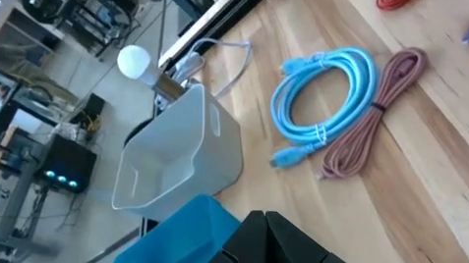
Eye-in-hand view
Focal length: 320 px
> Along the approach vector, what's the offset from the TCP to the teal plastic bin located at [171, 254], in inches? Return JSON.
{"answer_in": 10.6}
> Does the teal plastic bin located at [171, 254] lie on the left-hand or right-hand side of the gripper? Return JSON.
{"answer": "left"}
